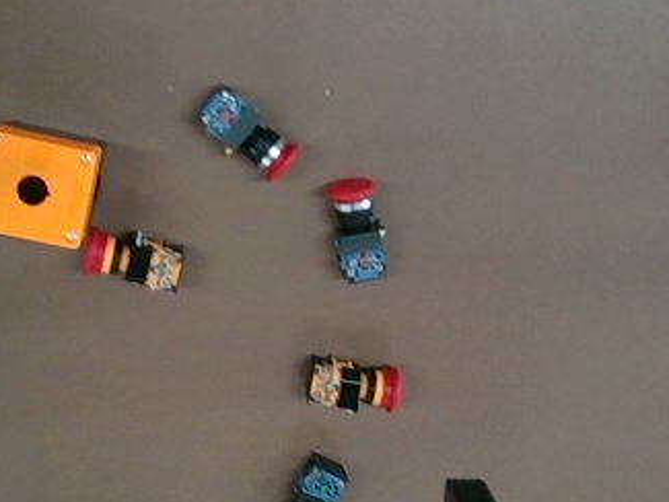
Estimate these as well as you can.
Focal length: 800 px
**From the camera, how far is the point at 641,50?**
Looks like 64.5 cm.

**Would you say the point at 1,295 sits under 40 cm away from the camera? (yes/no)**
no

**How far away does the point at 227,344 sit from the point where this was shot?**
About 65.8 cm.

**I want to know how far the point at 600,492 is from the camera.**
It's roughly 75.6 cm from the lens.

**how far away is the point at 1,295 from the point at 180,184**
That's roughly 16.8 cm.

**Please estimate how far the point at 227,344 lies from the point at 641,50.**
My estimate is 40.7 cm.

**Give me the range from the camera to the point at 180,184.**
Roughly 61.5 cm from the viewpoint.

